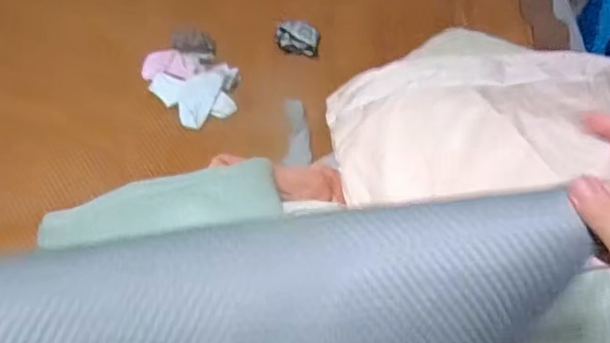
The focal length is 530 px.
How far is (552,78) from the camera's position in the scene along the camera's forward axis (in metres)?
0.837

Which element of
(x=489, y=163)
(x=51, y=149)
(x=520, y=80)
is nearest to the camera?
(x=489, y=163)

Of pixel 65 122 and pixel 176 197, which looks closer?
pixel 176 197

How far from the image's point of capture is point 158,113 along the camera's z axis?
1134 millimetres

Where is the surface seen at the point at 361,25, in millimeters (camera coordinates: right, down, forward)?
(121, -314, 1134)

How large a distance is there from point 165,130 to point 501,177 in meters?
0.702

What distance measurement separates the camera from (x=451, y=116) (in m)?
0.802

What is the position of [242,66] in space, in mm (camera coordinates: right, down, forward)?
(-137, -229, 1156)

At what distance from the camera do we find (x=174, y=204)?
2.664 feet

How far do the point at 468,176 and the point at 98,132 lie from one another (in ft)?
2.468

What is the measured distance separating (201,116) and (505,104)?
0.545 metres

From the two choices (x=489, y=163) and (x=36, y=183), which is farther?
(x=36, y=183)

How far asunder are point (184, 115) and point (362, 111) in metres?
0.354

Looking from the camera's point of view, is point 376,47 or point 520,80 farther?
point 376,47

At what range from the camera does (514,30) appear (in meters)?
1.167

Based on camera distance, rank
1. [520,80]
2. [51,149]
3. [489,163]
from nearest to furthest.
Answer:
[489,163], [520,80], [51,149]

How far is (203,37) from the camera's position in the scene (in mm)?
1077

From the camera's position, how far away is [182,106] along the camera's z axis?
3.317 feet

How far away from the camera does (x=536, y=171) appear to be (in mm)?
711

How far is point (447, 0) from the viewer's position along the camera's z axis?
115.7cm

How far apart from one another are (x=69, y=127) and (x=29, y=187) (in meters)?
0.146

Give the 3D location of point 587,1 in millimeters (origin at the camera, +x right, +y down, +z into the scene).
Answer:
(763, -461, 1430)

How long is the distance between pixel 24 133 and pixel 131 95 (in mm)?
220
